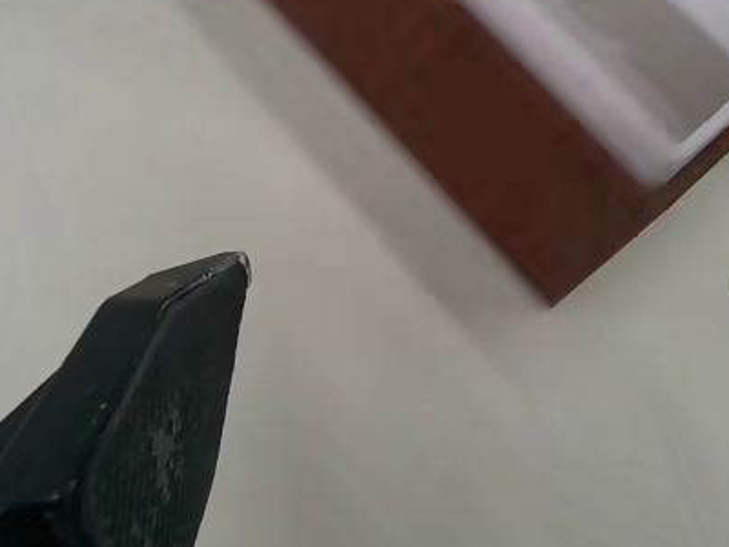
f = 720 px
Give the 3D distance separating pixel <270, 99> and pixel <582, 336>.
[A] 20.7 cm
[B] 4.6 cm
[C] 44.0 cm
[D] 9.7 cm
D
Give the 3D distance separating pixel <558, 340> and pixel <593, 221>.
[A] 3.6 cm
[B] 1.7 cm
A
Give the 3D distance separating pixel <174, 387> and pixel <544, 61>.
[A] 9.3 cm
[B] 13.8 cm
A
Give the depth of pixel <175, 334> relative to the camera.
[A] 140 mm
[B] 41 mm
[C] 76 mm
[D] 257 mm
C
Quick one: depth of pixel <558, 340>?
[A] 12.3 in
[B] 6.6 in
B
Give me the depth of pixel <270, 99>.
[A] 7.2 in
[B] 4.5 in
A
